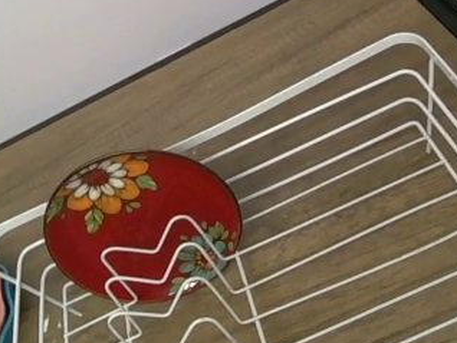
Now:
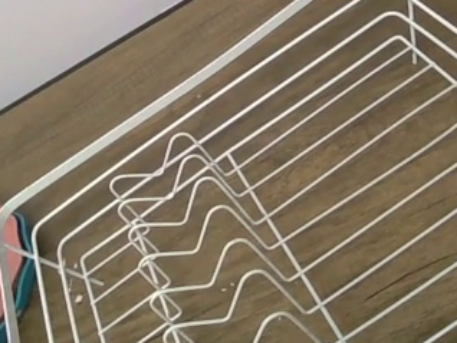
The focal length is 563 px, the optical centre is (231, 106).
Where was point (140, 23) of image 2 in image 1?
[136, 70]
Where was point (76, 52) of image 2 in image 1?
[70, 96]
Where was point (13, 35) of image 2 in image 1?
[7, 76]
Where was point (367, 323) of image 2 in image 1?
out of view
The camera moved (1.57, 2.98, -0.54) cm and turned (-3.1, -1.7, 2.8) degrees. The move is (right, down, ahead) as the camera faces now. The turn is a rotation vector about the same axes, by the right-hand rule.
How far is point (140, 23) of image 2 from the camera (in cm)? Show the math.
In image 1: (136, 70)
Lens distortion: small
Corrected for the turn = (136, 70) rotated by (3.1, 1.7, -2.8) degrees = (150, 44)
Parallax in y = 44 - 23 = 21 px
Pixels from centre = 44 - 106 = -62 px
Depth = (focal length × move down - pixels from centre × move ahead) / parallax = (563 × 2.98 - (-62) × (-0.54)) / 21 = (1677.74 - 33.48) / 21 = 1644.26 / 21 = 78.3 cm
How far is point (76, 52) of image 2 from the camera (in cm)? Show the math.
In image 1: (70, 96)
Lens distortion: small
Corrected for the turn = (70, 96) rotated by (3.1, 1.7, -2.8) degrees = (87, 73)
Parallax in y = 73 - 52 = 21 px
Pixels from centre = 73 - 106 = -33 px
Depth = (focal length × move down - pixels from centre × move ahead) / parallax = (563 × 2.98 - (-33) × (-0.54)) / 21 = (1677.74 - 17.82) / 21 = 1659.92 / 21 = 79.0 cm
